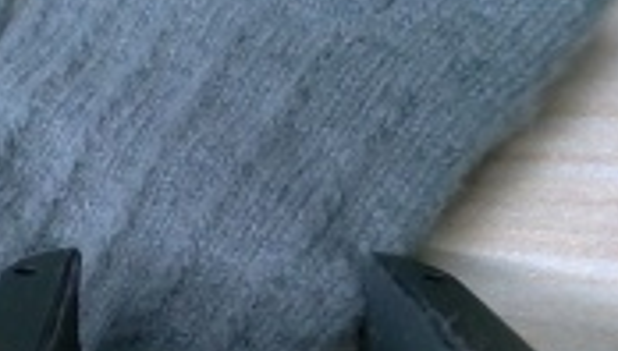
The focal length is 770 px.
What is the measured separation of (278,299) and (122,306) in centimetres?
2.1

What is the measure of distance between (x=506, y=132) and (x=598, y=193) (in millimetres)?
17

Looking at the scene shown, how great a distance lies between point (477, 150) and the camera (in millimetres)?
101

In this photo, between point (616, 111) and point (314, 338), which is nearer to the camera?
point (314, 338)

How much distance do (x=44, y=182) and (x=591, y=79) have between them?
3.07 inches

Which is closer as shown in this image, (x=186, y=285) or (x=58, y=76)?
(x=186, y=285)

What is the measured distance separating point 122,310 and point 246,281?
0.056ft

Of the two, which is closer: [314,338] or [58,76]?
[314,338]

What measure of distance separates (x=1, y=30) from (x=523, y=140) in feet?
0.311

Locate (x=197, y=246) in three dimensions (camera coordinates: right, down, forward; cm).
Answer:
(-1.4, 0.9, 9.8)

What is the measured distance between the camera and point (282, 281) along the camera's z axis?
96mm

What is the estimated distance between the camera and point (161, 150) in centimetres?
10.6

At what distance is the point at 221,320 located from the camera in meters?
0.095

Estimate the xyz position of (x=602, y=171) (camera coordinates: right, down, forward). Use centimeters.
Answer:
(3.8, 0.0, 11.3)

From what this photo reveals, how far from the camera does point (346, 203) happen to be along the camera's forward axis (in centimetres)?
9.8

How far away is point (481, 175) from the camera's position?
10.5cm

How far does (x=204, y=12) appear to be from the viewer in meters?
0.117

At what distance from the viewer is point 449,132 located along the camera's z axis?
0.098 metres

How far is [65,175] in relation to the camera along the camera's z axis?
0.113 m

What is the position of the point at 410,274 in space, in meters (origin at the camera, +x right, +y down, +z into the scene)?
(0.011, 0.011, 0.089)

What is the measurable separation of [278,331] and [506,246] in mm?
37
